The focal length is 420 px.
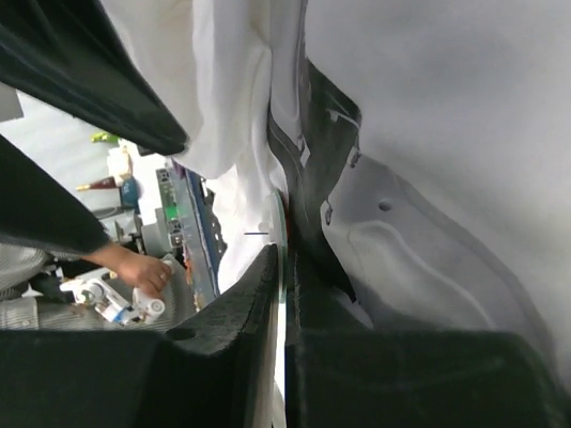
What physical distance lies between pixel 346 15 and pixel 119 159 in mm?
2673

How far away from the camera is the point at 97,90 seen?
0.10m

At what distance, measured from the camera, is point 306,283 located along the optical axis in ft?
0.34

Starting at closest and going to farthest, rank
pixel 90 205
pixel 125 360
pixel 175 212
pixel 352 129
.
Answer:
pixel 125 360
pixel 352 129
pixel 175 212
pixel 90 205

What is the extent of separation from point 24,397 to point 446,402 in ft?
0.10

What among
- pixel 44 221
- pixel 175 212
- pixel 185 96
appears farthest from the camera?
pixel 175 212

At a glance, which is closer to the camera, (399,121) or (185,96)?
(399,121)

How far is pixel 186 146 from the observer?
0.12 m

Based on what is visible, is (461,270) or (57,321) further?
(57,321)

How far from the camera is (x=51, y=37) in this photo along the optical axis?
105 millimetres

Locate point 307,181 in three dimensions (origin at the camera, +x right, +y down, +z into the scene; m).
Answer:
(0.007, -0.010, 0.128)

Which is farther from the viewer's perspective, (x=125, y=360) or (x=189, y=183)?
(x=189, y=183)

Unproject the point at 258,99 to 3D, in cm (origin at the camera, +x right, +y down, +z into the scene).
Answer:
(-0.9, -4.0, 14.6)

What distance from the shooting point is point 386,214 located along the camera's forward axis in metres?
0.09

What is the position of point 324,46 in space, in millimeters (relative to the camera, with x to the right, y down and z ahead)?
(9, -40, 98)

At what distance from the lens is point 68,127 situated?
251.8 cm

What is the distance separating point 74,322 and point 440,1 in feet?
3.83

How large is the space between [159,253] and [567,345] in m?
1.14

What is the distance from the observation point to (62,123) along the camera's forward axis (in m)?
2.50

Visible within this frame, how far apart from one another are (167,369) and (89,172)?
280.4 centimetres

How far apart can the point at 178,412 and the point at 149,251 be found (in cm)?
115.6

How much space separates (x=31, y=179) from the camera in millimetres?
143

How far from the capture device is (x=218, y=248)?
38.7 cm
